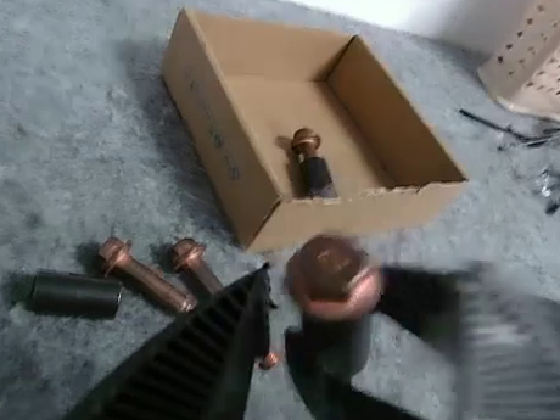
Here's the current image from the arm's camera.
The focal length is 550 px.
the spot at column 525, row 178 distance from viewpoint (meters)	0.471
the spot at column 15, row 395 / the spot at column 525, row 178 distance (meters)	0.419
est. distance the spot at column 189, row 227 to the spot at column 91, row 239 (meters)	0.049
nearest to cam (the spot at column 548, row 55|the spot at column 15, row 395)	spot at column 15, row 395
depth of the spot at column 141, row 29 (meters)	0.389
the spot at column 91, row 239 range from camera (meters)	0.259
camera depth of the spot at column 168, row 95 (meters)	0.352
